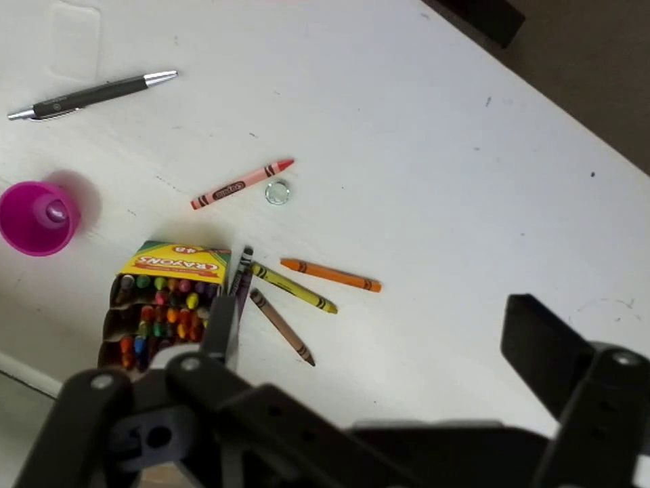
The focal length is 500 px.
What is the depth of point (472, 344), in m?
0.462
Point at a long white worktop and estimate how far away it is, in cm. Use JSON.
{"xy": [453, 169], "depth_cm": 41.7}
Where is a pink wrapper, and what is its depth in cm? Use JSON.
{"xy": [242, 185], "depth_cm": 41.0}
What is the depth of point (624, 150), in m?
1.310
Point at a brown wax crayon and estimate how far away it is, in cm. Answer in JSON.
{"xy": [283, 327], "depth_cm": 44.7}
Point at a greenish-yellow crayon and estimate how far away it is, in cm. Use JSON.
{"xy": [295, 288], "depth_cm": 43.5}
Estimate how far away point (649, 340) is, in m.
0.468
